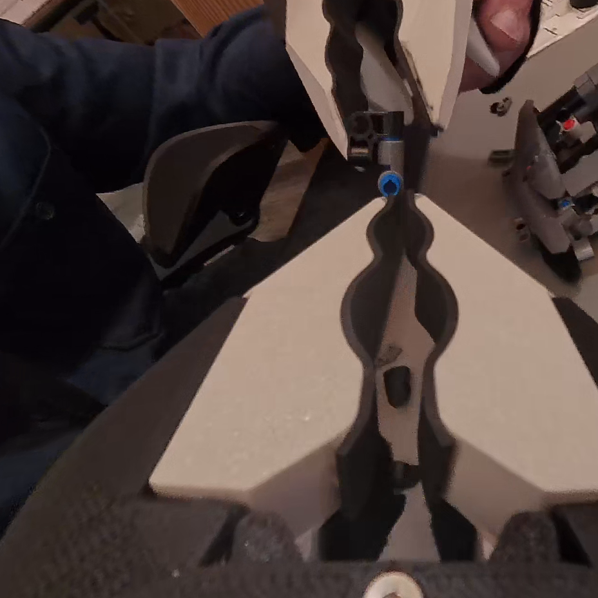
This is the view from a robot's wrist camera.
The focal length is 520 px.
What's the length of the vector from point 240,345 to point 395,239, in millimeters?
56mm
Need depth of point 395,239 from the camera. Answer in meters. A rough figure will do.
0.13m
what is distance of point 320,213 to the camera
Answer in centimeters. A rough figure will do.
37cm
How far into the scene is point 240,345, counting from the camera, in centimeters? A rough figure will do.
9cm
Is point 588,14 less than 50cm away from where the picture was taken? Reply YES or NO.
YES
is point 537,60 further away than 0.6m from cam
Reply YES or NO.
NO
